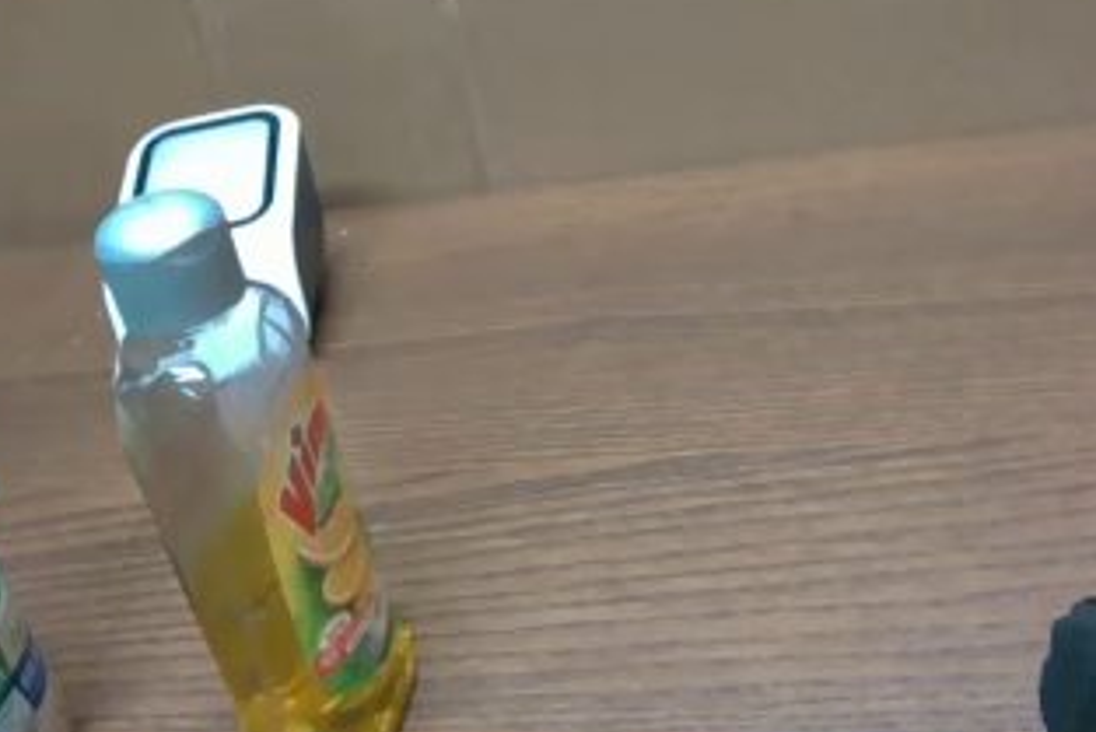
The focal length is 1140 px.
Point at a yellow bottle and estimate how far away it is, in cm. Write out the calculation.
Position in the image: (222, 401)
Opposite edges: (160, 517), (338, 454)
Apparent span = √((338 - 160)² + (517 - 454)²) = 189 px
True span ≈ 4.6 cm
Distance = focal length · true span / apparent span = 1140 · 4.6 / 189 = 27.7 cm
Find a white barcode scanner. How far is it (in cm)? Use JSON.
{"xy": [229, 155], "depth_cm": 54.4}
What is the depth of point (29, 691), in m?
0.321
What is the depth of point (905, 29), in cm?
56.2
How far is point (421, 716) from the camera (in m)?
0.324
